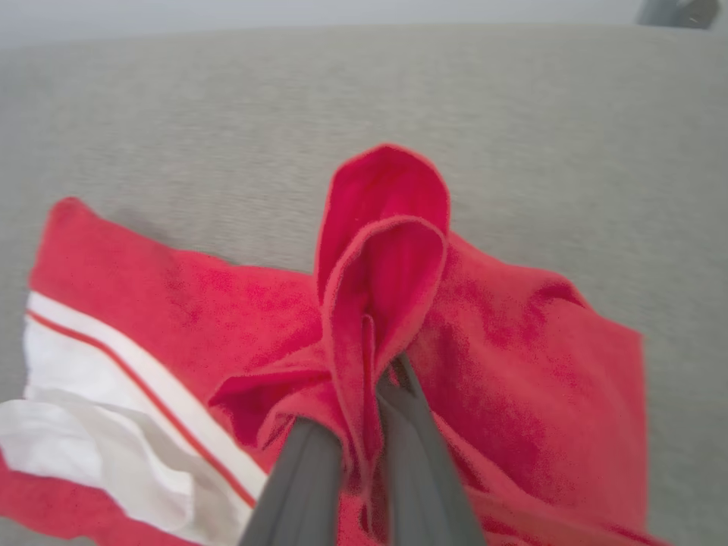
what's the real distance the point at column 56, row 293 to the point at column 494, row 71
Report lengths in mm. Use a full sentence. The distance from the point at column 56, row 293 to the point at column 494, row 71 is 281 mm.
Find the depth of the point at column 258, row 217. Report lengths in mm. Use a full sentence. From where the picture was taken, the point at column 258, row 217 is about 215 mm away.
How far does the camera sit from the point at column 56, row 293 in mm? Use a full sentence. Measured from the camera, the point at column 56, row 293 is 176 mm away.
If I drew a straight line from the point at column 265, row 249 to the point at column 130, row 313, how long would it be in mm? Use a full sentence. The distance separating the point at column 265, row 249 and the point at column 130, row 313 is roughly 71 mm.
